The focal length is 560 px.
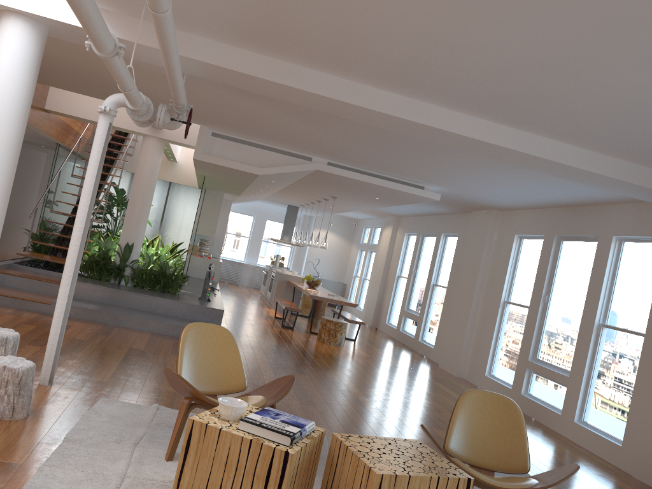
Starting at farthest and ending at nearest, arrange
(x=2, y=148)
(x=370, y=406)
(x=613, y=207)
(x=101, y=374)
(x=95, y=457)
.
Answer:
(x=613, y=207) > (x=370, y=406) > (x=101, y=374) > (x=2, y=148) > (x=95, y=457)

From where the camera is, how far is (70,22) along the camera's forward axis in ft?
13.1

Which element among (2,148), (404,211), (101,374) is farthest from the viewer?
(404,211)

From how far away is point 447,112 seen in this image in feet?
15.1

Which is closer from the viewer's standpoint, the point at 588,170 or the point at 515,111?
the point at 515,111

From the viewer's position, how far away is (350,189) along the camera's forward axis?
8.91 meters

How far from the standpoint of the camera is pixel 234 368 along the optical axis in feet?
13.5

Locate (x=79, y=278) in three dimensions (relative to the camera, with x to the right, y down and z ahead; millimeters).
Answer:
(-3417, 472, 7820)

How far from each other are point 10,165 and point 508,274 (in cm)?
664

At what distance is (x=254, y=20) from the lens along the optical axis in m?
3.64

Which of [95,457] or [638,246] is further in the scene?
[638,246]

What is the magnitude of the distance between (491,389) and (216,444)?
6.25 meters

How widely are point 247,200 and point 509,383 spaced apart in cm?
867

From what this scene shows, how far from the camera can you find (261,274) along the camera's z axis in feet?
56.7

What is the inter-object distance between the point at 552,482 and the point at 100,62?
16.3ft

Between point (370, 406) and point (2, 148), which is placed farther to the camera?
point (370, 406)

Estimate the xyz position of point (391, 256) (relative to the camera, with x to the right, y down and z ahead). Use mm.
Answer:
(1569, 283, 13579)

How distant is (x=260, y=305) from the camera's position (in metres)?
12.8

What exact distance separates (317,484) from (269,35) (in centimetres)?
296

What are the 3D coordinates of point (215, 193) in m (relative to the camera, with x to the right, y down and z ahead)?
(-2.36, -1.09, 12.06)

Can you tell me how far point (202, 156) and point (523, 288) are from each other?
481 centimetres

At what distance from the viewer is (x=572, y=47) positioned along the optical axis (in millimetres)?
3045

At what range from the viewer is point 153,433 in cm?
376
